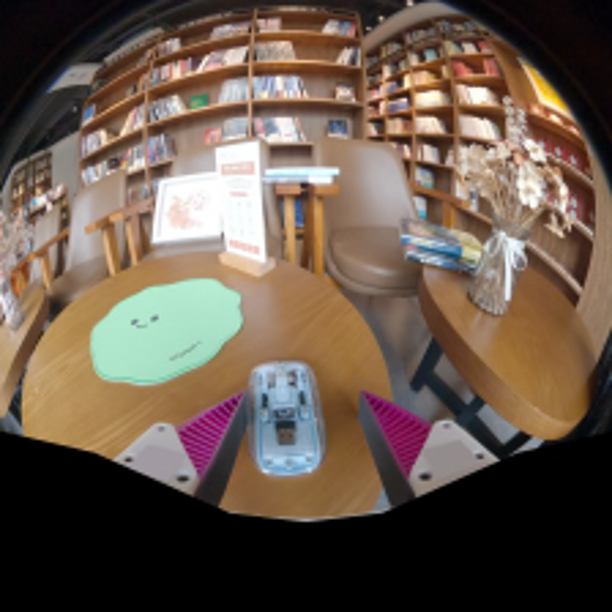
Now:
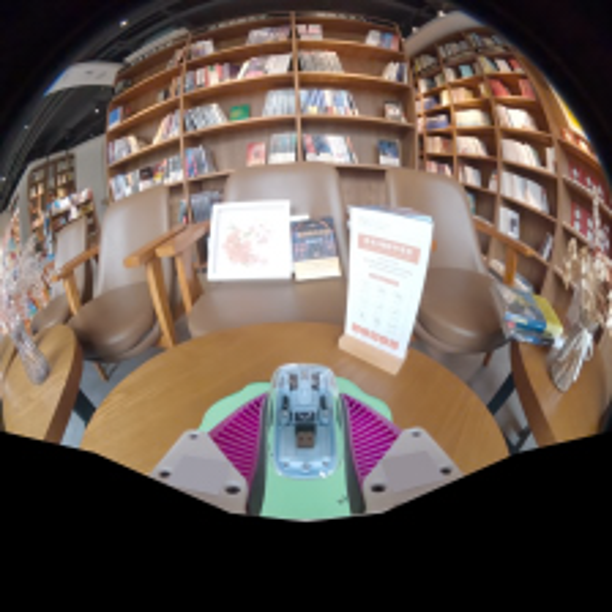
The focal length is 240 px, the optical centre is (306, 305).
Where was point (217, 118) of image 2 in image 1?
[177, 108]
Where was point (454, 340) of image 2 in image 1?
[368, 279]
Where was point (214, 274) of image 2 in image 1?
[158, 237]
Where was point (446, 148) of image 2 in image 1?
[406, 129]
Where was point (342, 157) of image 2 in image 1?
[290, 136]
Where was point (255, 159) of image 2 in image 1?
[211, 143]
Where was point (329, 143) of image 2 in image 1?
[277, 124]
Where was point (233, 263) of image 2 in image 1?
[174, 227]
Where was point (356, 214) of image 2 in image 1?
[220, 152]
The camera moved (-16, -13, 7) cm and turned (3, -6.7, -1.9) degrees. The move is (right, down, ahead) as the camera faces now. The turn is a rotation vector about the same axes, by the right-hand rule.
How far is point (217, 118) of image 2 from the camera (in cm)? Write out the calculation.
Same point in image 1: (177, 108)
Lens distortion: too large to triangulate
Depth ≈ 123.5 cm
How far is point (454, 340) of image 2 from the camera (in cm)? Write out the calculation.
Same point in image 1: (368, 279)
Lens distortion: too large to triangulate
Depth ≈ 56.8 cm
